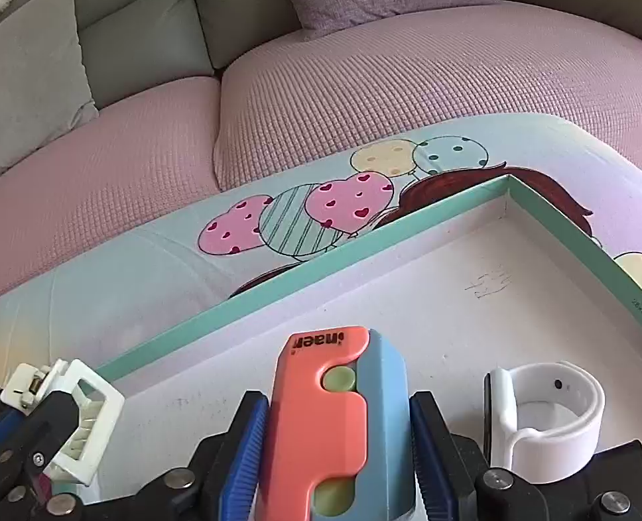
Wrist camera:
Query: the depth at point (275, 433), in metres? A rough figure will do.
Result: Looks like 0.10 metres.
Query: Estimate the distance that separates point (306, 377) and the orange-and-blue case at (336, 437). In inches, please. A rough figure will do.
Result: My estimate is 1 inch.
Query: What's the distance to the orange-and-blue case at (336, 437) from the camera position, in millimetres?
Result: Approximately 97 millimetres.
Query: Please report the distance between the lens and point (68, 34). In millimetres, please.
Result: I'd say 628 millimetres.
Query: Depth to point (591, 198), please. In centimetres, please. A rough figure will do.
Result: I'd say 22 centimetres.
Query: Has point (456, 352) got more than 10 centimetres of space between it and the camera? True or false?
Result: true
